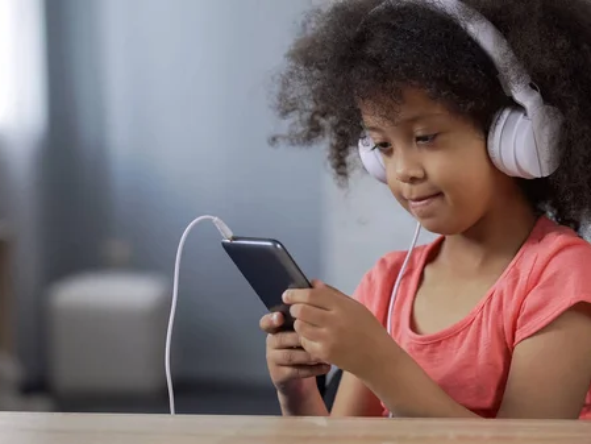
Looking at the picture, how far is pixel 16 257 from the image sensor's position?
2.56m

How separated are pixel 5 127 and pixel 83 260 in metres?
0.41

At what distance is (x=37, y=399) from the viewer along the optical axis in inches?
99.4

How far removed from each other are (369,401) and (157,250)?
1474mm

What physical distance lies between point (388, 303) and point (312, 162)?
1.21m

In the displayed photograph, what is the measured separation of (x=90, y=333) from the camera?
253 cm

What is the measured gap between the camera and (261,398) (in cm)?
237

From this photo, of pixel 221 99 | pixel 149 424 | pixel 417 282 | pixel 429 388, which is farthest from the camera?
pixel 221 99

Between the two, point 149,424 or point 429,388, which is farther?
point 429,388

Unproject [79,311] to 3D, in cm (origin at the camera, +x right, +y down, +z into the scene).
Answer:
(-57, 24, 253)

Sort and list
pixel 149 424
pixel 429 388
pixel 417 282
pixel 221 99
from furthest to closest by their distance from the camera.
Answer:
pixel 221 99 > pixel 417 282 > pixel 429 388 > pixel 149 424

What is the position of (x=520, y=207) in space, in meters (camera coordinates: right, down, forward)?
(0.24, -0.02, 1.03)

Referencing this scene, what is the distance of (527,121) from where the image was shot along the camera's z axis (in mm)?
904

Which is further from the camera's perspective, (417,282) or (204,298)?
(204,298)

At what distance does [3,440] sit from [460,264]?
602mm

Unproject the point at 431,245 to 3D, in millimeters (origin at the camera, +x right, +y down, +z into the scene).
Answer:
(159, 28, 1118)

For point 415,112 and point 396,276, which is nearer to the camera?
point 415,112

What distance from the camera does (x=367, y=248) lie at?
2018 millimetres

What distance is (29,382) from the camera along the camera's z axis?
2.56 m

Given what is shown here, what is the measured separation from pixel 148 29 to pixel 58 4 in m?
0.26

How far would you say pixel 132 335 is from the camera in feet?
8.18

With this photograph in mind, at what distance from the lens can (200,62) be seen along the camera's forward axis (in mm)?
2405

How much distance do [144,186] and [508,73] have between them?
1681 millimetres
